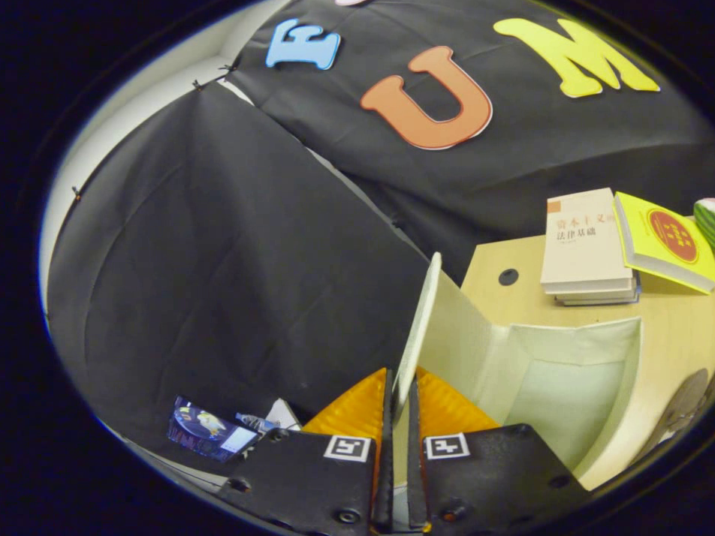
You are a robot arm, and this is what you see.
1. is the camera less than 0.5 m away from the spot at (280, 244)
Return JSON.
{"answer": false}
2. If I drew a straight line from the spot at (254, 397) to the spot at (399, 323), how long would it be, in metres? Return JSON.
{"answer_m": 0.696}
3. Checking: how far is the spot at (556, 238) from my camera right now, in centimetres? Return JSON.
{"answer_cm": 34.2}
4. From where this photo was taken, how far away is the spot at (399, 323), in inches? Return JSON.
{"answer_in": 34.6}
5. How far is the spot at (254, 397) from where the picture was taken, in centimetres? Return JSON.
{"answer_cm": 76.9}
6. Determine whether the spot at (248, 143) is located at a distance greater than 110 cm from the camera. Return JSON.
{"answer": false}
